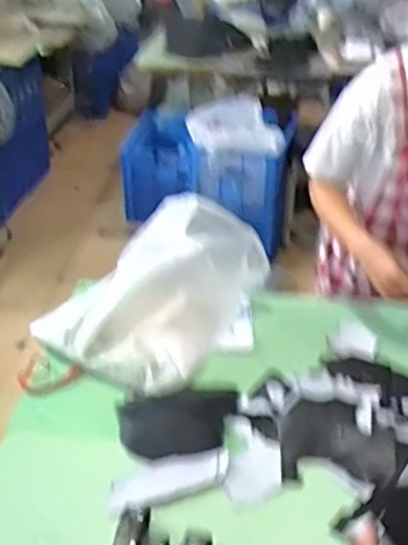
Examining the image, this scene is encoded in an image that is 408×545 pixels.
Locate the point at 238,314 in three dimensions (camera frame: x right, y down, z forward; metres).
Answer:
(0.075, 0.092, 1.414)

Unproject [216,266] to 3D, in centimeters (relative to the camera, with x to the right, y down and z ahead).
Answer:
(2.6, -1.2, 137.4)

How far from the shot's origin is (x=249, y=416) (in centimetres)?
114.7

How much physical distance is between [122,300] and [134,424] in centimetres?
28.0

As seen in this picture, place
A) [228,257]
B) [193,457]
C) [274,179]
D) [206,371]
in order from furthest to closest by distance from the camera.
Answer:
1. [274,179]
2. [228,257]
3. [206,371]
4. [193,457]

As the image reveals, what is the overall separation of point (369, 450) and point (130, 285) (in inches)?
21.48

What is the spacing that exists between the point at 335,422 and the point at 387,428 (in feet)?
0.278

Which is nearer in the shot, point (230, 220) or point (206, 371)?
point (206, 371)

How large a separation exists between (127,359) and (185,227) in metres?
0.305

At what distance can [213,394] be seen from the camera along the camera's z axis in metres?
1.209

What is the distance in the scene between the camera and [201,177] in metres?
2.896

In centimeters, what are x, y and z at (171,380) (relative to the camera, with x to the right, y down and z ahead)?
(-6.0, 20.1, 119.1)

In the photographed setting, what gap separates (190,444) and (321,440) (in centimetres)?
21.8

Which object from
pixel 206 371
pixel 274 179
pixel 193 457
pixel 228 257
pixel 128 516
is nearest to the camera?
pixel 128 516

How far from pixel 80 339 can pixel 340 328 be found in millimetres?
557

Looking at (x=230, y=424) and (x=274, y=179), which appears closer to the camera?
(x=230, y=424)

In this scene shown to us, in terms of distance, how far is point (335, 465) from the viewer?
105.2cm

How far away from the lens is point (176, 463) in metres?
1.037

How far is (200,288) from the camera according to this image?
4.238 ft

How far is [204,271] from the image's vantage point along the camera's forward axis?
50.31 inches

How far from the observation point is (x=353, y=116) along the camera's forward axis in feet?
4.401

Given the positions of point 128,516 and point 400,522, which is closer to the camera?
point 400,522

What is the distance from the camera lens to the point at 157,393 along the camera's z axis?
1.175 meters
